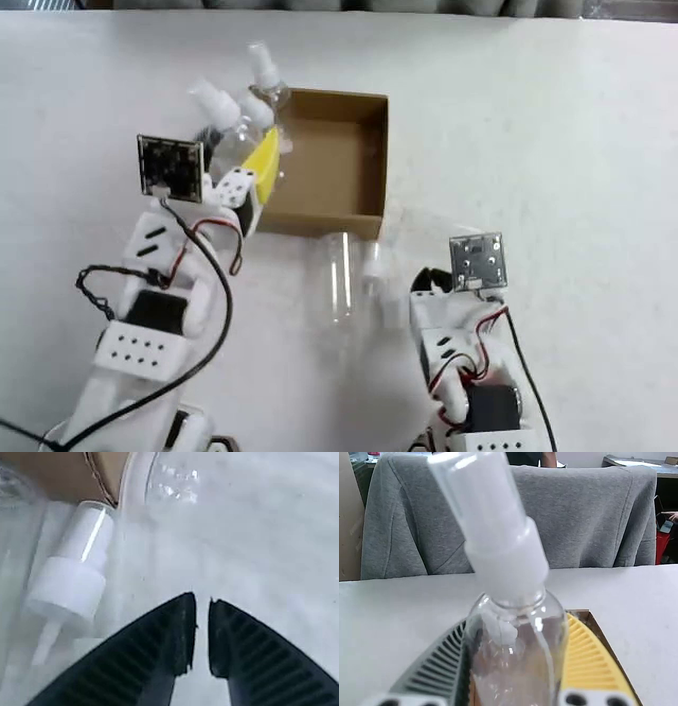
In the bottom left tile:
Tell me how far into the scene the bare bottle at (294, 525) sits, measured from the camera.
about 0.186 m

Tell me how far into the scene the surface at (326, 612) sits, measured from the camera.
about 0.174 m

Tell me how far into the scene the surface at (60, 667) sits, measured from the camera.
about 0.178 m

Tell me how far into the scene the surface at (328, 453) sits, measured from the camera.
about 0.198 m

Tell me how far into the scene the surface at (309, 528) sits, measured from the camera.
about 0.185 m

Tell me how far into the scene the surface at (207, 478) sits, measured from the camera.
about 0.199 m

